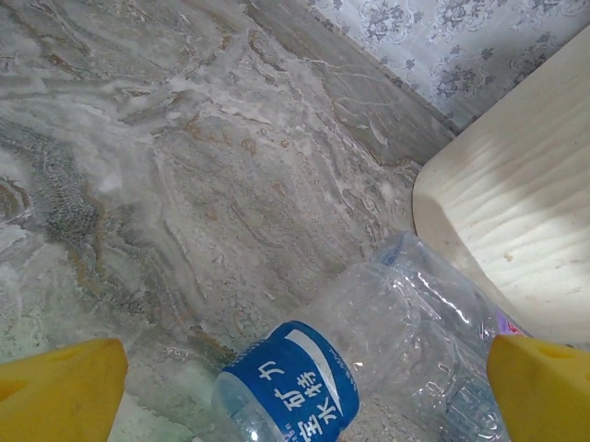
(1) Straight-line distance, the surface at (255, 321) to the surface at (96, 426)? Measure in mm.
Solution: 153
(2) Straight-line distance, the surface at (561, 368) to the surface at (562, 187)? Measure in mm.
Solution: 202
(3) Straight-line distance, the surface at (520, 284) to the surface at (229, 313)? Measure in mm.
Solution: 214
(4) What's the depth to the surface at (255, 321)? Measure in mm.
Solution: 232
